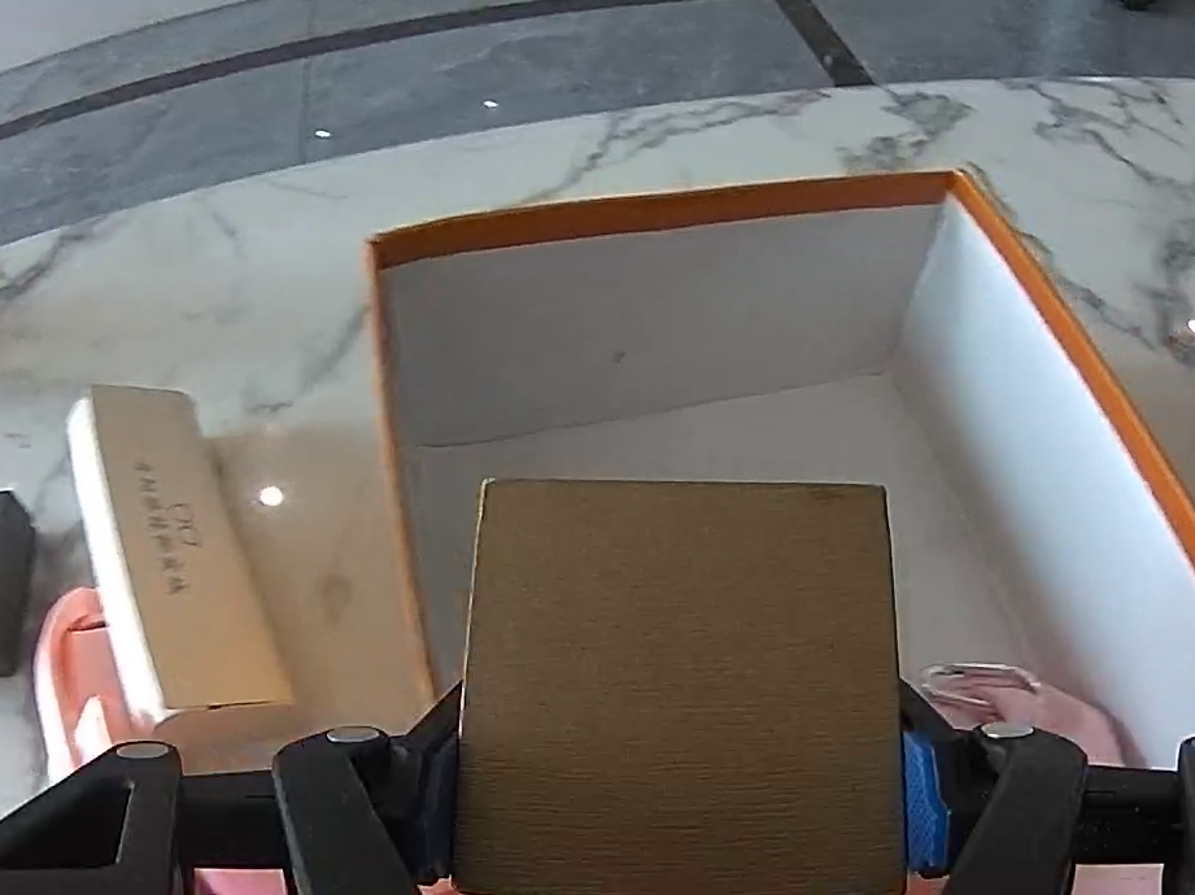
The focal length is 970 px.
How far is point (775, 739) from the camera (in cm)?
11.5
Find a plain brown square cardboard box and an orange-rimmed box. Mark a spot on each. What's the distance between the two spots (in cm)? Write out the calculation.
Plain brown square cardboard box: at (679, 725), depth ≈ 11.6 cm
Orange-rimmed box: at (808, 327), depth ≈ 38.4 cm
Gap across the image ≈ 9.9 cm
Depth gap = 38.4 - 11.6 = 26.8 cm
Total distance = √(gap across the image² + depth gap²) = √(9.9² + 26.8²) = 28.6 cm
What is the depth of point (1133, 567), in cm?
28.3
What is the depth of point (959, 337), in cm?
36.3
